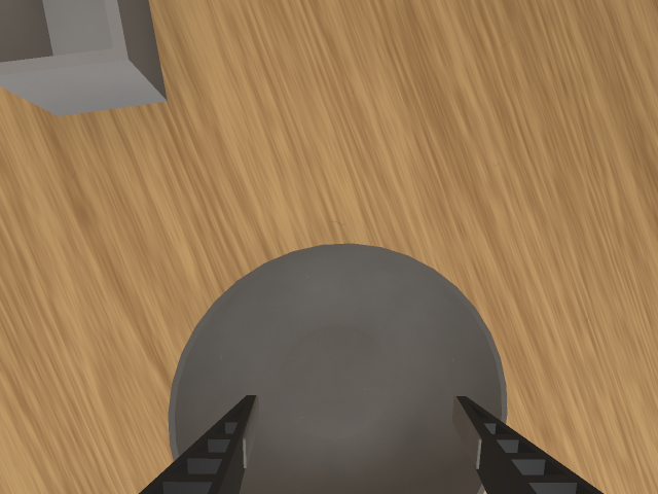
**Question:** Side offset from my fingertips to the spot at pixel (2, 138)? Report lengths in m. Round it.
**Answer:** Close to 0.19 m to the left.

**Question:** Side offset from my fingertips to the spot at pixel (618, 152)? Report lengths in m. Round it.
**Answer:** Close to 0.18 m to the right.

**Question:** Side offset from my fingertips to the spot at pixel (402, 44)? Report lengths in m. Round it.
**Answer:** Close to 0.04 m to the right.

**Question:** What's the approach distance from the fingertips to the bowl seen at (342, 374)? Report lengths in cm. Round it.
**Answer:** Close to 10 cm.

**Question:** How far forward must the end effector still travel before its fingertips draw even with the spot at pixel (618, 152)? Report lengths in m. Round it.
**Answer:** Estimated 0.14 m.

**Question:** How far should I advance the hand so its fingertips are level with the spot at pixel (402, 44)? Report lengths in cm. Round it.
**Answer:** Estimated 14 cm.

